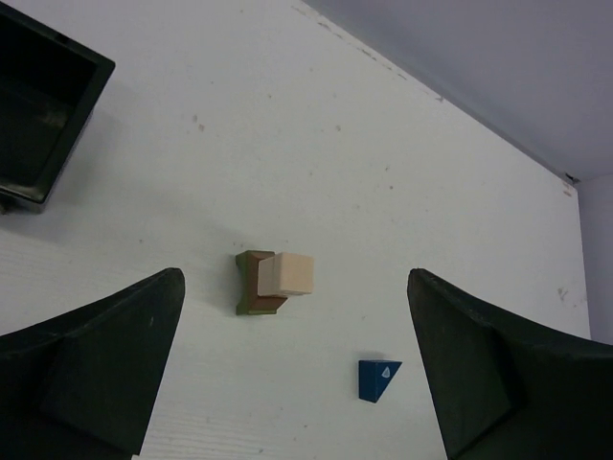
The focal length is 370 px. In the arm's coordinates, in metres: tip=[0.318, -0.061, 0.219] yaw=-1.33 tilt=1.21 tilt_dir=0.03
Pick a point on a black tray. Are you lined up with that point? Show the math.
Black tray: at (78, 134)
Going straight down, the gripper lands at: (176, 327)
Offset right in the image ≈ -0.094 m
Offset up in the image ≈ 0.119 m
Image right, in the arm's axes = (cos(yaw), sin(yaw)) = (cos(-1.33), sin(-1.33)) = (0.238, -0.971)
Image up, in the arm's axes = (-sin(yaw), cos(yaw)) = (0.971, 0.238)
Move = offset right * image right + offset up * image up = -0.094 * (0.238, -0.971) + 0.119 * (0.971, 0.238) = (0.093, 0.120) m
Target = tip + move = (0.318, -0.061) + (0.093, 0.120) = (0.411, 0.059) m
Distance to move = sqrt(0.093^2 + 0.120^2) = 0.152 m
Lined up (within 0.02 m)? 0.152 >= 0.02, so no
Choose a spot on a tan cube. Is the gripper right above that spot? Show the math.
Tan cube: at (285, 274)
Going straight down, the gripper lands at: (176, 327)
Offset right in the image ≈ 0.059 m
Offset up in the image ≈ 0.036 m
Image right, in the arm's axes = (cos(yaw), sin(yaw)) = (cos(-1.33), sin(-1.33)) = (0.238, -0.971)
Image up, in the arm's axes = (-sin(yaw), cos(yaw)) = (0.971, 0.238)
Move = offset right * image right + offset up * image up = 0.059 * (0.238, -0.971) + 0.036 * (0.971, 0.238) = (0.049, -0.049) m
Target = tip + move = (0.318, -0.061) + (0.049, -0.049) = (0.367, -0.110) m
Distance to move = sqrt(0.049^2 + (-0.049)^2) = 0.069 m
Lined up (within 0.02 m)? 0.069 >= 0.02, so no
